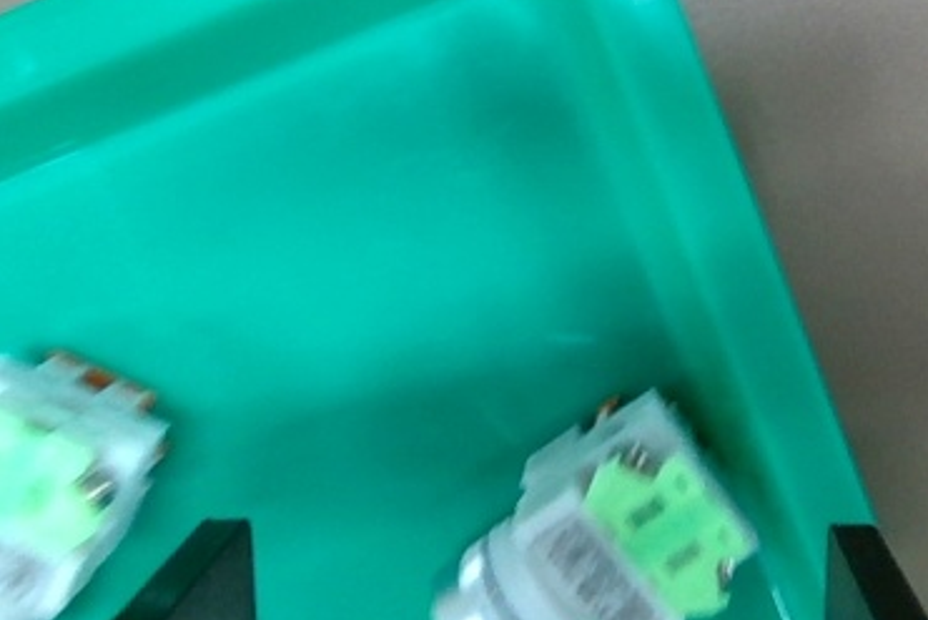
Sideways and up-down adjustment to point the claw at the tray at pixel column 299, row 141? Left by 0.052 metres and up by 0.066 metres.
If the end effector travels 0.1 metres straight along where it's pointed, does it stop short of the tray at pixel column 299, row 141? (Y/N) N.
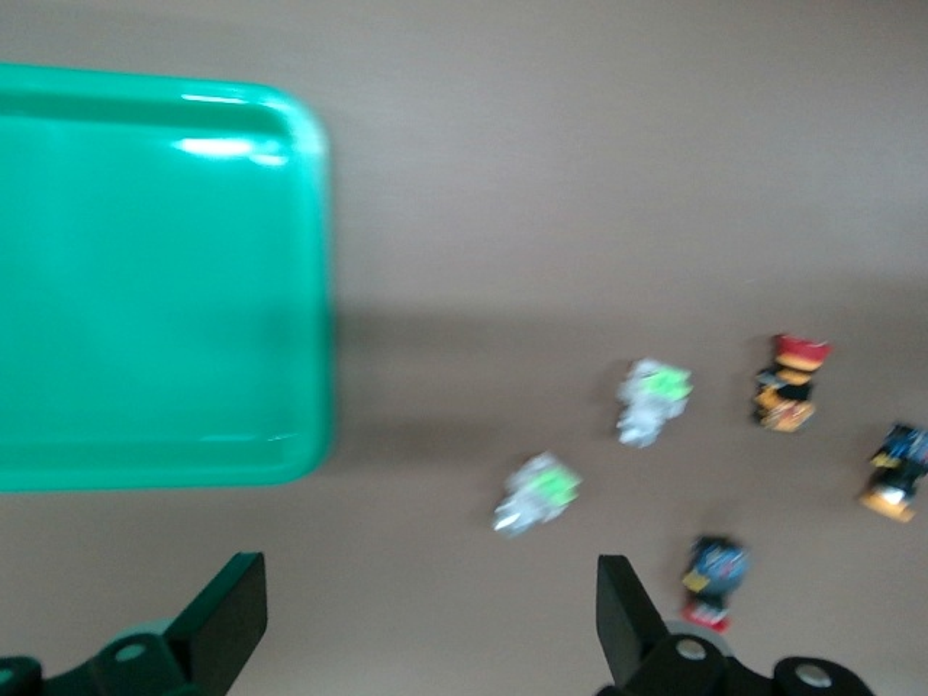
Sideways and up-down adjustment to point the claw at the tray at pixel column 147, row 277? Left by 0.212 metres and up by 0.095 metres.
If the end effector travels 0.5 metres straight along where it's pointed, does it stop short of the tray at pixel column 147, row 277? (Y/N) N.
